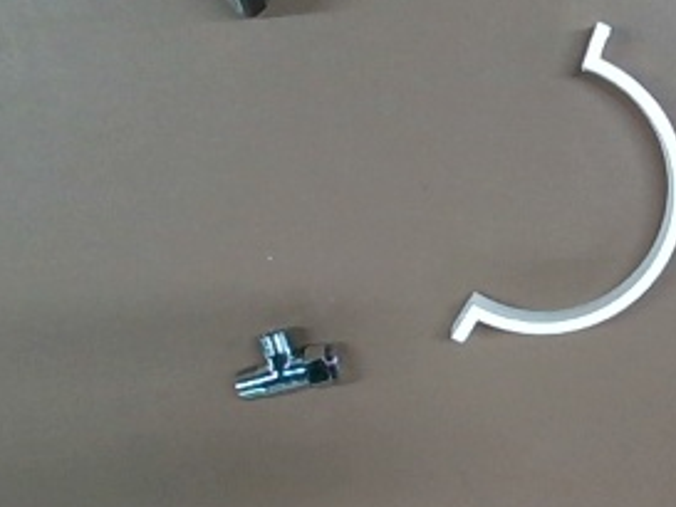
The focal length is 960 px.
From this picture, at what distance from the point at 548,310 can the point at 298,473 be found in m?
0.18

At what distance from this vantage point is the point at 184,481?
60.8 cm

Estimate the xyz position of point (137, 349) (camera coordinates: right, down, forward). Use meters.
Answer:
(-0.117, 0.059, 0.600)

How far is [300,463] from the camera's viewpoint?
0.59m

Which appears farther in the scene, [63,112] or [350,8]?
[63,112]

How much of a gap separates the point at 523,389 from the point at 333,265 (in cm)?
13.5

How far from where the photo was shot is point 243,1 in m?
0.53

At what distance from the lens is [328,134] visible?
1.841 ft

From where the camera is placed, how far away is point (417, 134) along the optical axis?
552mm

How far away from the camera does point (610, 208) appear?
1.766 feet

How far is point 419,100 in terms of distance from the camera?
549 mm

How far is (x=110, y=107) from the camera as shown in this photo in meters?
0.58

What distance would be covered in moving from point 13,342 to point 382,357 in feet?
0.73

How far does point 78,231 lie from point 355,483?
222 millimetres

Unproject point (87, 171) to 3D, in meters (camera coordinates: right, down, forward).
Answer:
(-0.141, -0.046, 0.589)

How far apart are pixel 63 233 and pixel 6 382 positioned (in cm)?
10.0

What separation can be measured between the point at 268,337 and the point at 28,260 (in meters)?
0.15

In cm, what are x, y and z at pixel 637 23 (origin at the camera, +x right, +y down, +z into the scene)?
(16.7, -12.8, 52.2)

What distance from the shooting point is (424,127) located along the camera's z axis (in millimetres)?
551
